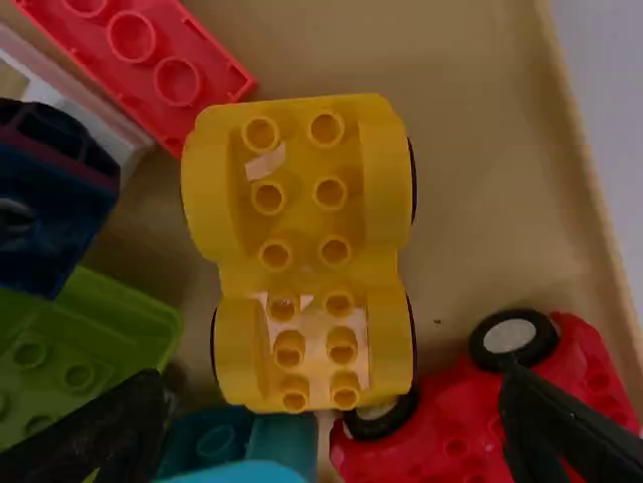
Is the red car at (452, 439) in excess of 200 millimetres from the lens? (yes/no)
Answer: No
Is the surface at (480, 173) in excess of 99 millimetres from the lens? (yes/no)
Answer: Yes
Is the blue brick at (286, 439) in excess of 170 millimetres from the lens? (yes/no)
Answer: No
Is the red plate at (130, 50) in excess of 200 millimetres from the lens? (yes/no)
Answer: No
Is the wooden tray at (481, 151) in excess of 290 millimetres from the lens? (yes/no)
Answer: No
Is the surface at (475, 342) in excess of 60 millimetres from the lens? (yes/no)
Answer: Yes
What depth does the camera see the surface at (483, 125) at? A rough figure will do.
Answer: 123 millimetres
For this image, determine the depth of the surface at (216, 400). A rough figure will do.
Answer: 146 millimetres
